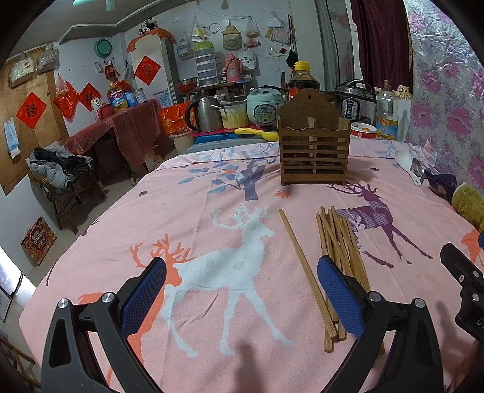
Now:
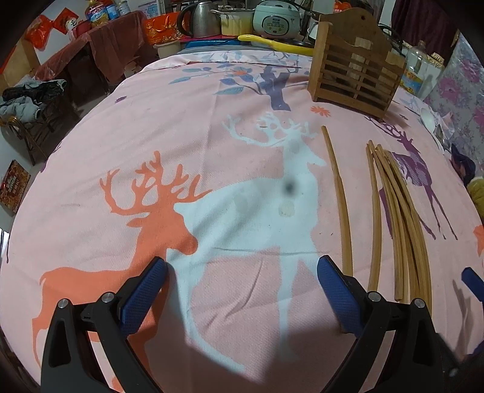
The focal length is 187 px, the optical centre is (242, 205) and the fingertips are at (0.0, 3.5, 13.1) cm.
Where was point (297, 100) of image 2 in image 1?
[267, 189]
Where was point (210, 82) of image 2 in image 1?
[206, 183]
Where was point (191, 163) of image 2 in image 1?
[186, 242]
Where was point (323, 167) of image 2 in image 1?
[272, 237]
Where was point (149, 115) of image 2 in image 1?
[163, 209]
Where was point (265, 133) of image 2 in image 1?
[234, 219]
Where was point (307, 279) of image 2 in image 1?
[245, 304]
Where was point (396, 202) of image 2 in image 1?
[336, 250]
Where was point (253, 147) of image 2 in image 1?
[225, 230]
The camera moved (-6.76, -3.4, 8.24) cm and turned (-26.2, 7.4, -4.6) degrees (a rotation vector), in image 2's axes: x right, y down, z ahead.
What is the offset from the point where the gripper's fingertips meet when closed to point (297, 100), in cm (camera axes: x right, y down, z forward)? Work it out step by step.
Match in image 1: (267, 189)
Lens distortion: too large to triangulate
Depth ≈ 22.8 cm
Right of the camera ≈ 7.8 cm
Down from the camera ≈ -15.0 cm
From the fingertips = (right, down, depth) - fingertips = (7.8, -15.0, 22.8) - (0.0, 3.5, 13.1) = (7.8, -18.5, 9.7) cm
If I closed now, would that point be between the fingertips? no
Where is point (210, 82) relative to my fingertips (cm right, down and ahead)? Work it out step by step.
Match in image 1: (206, 183)
Lens distortion: too large to triangulate
Depth ≈ 24.4 cm
Right of the camera ≈ -5.0 cm
Down from the camera ≈ -19.4 cm
From the fingertips = (right, down, depth) - fingertips = (-5.0, -19.4, 24.4) - (0.0, 3.5, 13.1) = (-5.0, -22.9, 11.3) cm
If I closed now, would that point be between the fingertips? no
